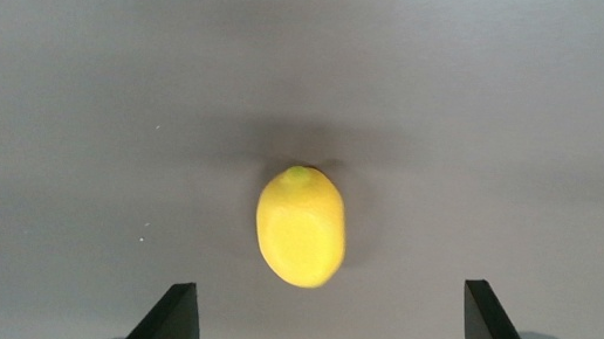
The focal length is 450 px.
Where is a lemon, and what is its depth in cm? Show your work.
Position in the image: (300, 209)
Edges: (300, 166), (300, 285)
Apparent span = 285 − 166 = 119 px
Actual span ≈ 8.0 cm
Depth = focal length × actual span / apparent span = 450 × 8.0 / 119 = 30.3 cm
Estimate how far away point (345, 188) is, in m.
0.339
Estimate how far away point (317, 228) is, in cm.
29.4
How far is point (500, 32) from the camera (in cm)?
30.2
